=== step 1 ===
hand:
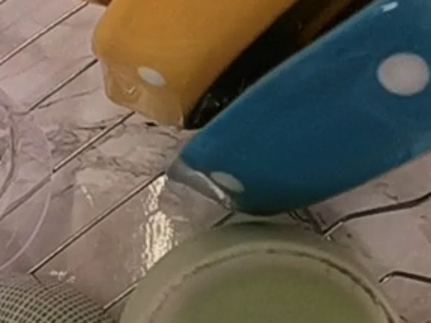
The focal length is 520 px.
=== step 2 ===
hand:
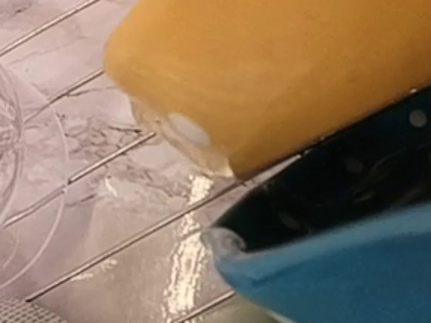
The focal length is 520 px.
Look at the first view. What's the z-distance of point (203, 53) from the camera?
about 10 centimeters

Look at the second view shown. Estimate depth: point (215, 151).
about 8 centimeters

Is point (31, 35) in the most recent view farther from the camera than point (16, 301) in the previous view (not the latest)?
yes

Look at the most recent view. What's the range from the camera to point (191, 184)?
about 20 centimeters

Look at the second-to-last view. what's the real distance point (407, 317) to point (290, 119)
about 17 centimeters

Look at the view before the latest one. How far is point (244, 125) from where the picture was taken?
about 9 centimeters

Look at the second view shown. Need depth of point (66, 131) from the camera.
about 21 centimeters

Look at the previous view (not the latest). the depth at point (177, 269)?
about 10 centimeters

